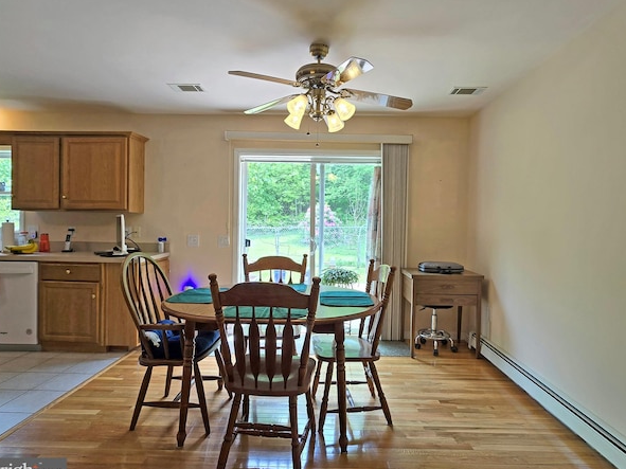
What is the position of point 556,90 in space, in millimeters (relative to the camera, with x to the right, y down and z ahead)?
(1600, -946, 2462)

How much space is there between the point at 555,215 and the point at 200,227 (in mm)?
3234

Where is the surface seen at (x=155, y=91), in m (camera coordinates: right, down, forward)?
(-1.38, -1.25, 3.37)

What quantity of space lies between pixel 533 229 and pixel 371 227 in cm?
168

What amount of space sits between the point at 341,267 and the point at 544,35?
2.70m

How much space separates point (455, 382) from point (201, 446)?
192 centimetres

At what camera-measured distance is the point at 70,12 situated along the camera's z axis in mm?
2118

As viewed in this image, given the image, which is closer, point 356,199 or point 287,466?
point 287,466

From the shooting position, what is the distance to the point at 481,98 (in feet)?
11.2

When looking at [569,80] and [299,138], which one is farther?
[299,138]

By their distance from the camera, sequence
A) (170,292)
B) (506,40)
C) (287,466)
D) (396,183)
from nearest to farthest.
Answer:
(287,466), (506,40), (170,292), (396,183)

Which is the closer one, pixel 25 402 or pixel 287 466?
pixel 287 466

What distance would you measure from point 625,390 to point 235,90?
331 centimetres

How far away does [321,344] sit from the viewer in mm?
2430

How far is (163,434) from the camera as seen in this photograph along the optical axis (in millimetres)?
2242

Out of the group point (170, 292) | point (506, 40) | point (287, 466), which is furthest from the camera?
point (170, 292)

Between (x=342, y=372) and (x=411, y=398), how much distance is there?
2.87ft

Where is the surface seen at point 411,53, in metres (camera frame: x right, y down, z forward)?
(0.66, -1.21, 2.54)

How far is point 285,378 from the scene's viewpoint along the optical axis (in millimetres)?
1822

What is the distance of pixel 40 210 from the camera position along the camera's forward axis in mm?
3864

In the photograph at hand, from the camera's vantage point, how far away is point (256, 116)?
4.05m

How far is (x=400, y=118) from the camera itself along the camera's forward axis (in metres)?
4.00

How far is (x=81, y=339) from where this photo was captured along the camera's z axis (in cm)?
358
